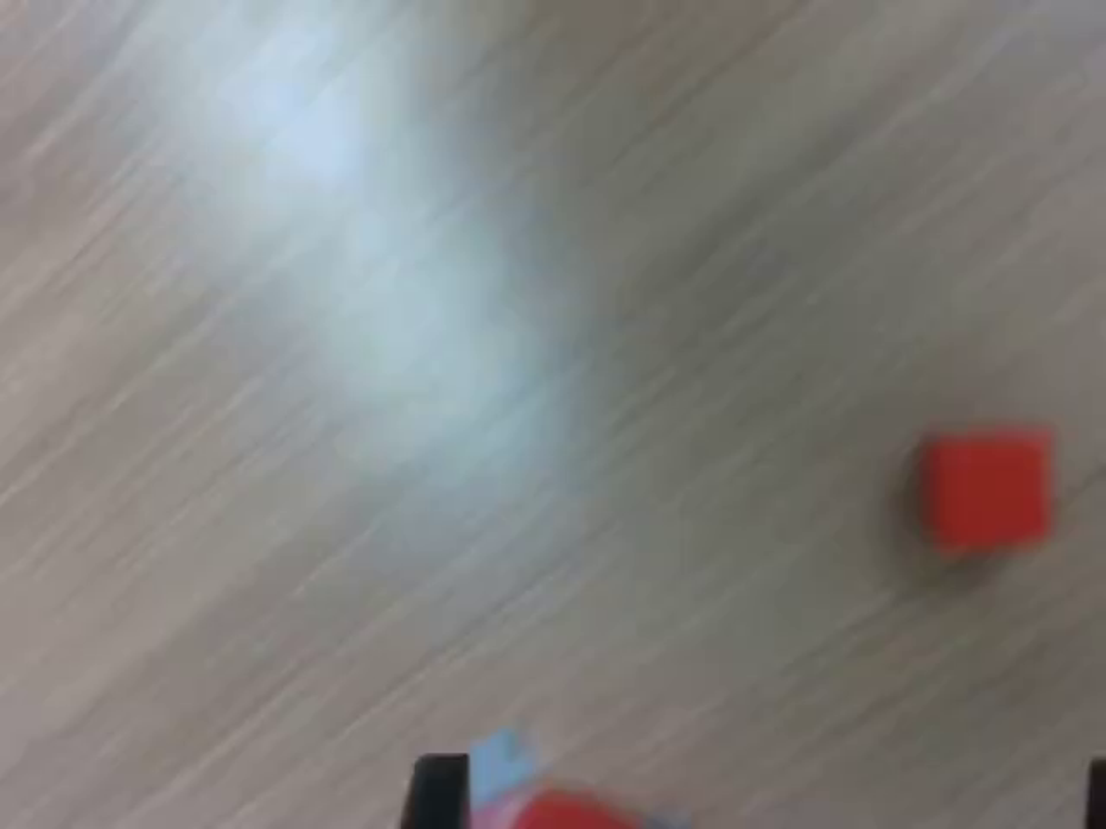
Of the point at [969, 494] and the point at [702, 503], the point at [969, 494] is higher.
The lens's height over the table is 30.2 centimetres.
